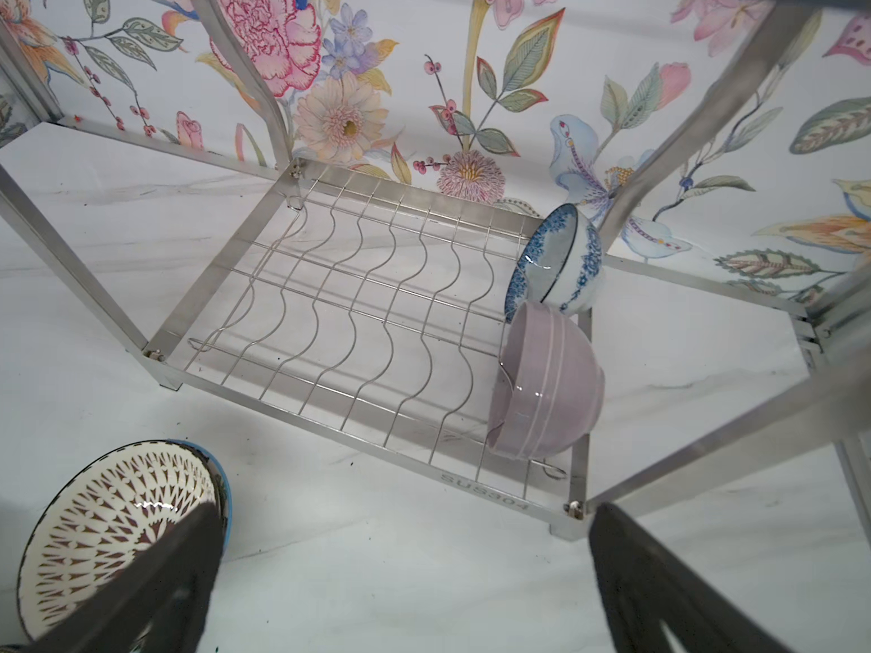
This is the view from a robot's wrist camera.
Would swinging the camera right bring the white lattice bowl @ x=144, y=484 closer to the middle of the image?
No.

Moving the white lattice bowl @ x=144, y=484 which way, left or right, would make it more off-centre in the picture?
Left.

